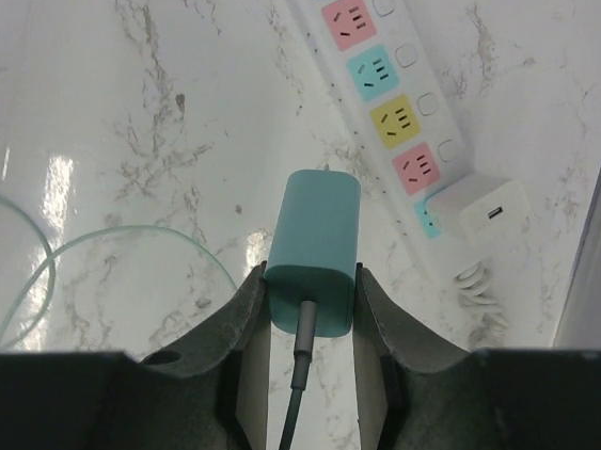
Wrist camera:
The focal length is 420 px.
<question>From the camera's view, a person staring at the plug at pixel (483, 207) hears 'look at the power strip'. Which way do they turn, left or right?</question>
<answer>left</answer>
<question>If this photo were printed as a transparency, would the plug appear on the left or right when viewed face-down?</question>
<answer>left</answer>
